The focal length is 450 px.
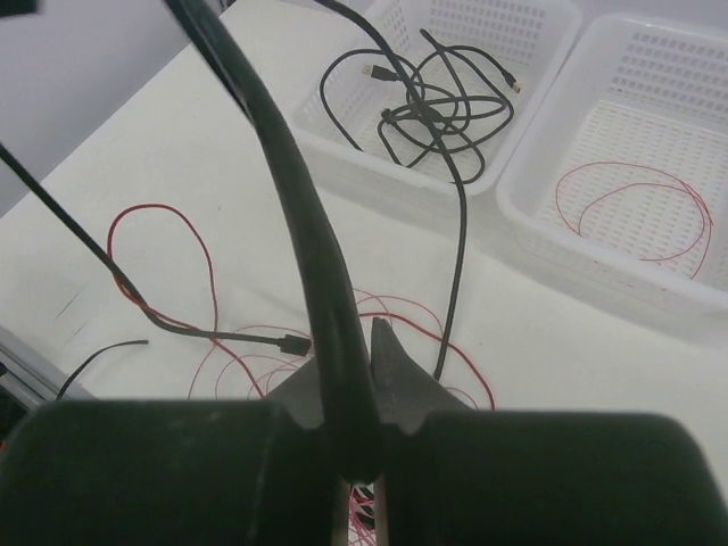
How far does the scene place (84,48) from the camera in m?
0.704

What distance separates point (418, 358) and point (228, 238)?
0.957ft

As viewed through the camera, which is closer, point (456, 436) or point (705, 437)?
point (456, 436)

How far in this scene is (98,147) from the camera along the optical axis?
690 mm

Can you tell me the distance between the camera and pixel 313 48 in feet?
2.436

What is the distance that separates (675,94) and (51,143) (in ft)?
3.036

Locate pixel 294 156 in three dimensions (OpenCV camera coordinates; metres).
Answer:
(-0.015, -0.025, 0.092)

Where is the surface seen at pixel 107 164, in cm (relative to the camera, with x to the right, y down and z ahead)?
(-39.3, -17.4, 67.0)

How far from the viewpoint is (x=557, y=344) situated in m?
0.468

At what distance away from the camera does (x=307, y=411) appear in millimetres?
74

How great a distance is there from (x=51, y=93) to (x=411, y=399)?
85.0 cm

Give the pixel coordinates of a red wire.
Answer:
[637, 211]

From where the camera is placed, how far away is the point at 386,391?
0.084 metres

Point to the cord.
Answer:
(284,172)

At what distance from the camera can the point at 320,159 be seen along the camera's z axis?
59.1cm

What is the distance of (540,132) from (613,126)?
0.598 ft

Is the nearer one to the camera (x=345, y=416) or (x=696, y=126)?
(x=345, y=416)

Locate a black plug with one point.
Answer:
[294, 341]

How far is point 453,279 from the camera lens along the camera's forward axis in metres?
0.517

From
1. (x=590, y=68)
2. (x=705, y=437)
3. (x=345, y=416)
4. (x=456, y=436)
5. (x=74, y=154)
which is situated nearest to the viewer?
(x=456, y=436)
